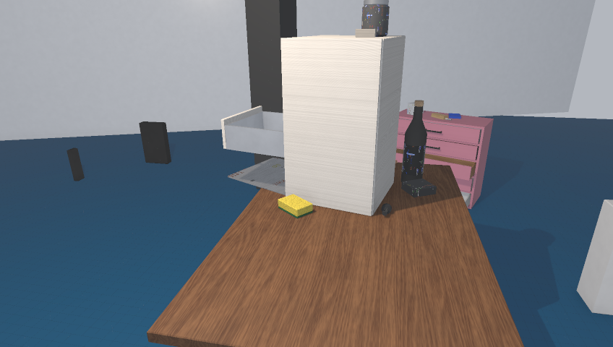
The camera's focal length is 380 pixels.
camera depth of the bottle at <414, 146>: 133.5 centimetres
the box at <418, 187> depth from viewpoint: 130.2 centimetres
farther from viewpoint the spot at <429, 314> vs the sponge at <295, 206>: The sponge at <295, 206>
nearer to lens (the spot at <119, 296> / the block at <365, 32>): The block at <365, 32>
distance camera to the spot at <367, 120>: 107.0 centimetres
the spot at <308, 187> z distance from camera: 122.8 centimetres
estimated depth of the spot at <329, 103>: 110.1 centimetres
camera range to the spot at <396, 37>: 111.6 centimetres
